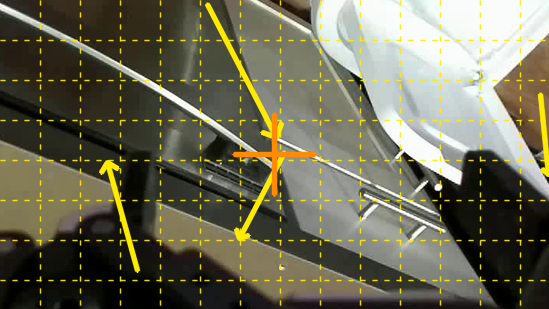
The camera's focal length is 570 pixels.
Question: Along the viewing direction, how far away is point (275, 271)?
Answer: It's 49.7 centimeters away.

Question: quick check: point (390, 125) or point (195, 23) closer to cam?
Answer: Point (390, 125) is the nearer one.

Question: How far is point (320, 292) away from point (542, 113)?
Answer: Best guess: 143.1 centimeters.

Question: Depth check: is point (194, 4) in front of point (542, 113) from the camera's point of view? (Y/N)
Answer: Y

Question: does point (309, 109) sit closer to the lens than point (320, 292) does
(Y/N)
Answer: N

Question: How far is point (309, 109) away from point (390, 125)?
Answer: It's about 26.6 centimeters.

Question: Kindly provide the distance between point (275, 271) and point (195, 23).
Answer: My estimate is 45.1 centimeters.

